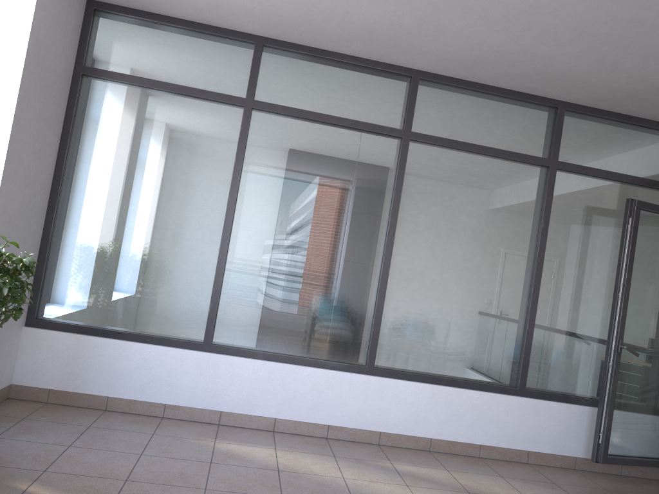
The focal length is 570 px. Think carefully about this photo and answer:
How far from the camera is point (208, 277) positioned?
13.9 ft

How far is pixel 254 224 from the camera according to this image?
4.28m

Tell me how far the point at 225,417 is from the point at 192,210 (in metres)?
1.54

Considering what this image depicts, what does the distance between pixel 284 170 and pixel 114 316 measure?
1638mm

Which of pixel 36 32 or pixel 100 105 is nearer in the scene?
pixel 36 32

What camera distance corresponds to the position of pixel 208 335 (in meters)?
4.19

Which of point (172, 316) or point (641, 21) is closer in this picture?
point (641, 21)

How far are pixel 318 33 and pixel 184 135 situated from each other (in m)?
1.23

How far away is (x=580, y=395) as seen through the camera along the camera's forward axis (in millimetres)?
4591

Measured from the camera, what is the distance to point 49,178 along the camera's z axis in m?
4.02

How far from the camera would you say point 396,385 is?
4.33 m

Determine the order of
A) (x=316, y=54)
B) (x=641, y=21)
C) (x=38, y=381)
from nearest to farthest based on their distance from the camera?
1. (x=641, y=21)
2. (x=38, y=381)
3. (x=316, y=54)

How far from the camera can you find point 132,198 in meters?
4.17

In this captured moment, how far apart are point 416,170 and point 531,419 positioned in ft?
7.03

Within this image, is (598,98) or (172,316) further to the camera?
(598,98)

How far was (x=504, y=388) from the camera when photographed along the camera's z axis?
4480 millimetres

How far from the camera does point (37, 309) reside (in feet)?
13.3

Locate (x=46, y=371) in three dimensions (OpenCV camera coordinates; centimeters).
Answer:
(-198, 87, 399)

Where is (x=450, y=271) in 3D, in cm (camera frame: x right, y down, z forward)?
(95, 19, 448)

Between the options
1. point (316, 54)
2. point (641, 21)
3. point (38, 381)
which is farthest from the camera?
point (316, 54)

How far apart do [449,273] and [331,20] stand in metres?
2.07

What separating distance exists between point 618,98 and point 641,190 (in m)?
0.84

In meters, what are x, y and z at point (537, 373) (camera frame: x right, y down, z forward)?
(1.65, 1.01, 4.55)
